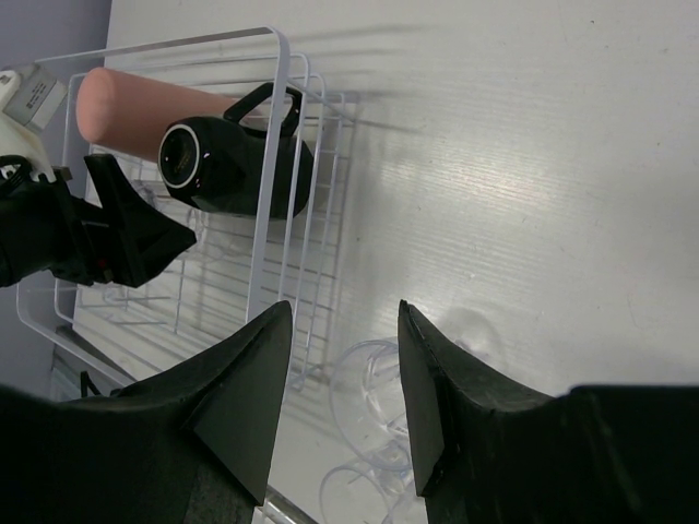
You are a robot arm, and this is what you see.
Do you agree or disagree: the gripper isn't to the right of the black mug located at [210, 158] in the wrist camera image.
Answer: Disagree.
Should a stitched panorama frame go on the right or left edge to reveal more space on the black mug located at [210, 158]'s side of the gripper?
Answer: Left.
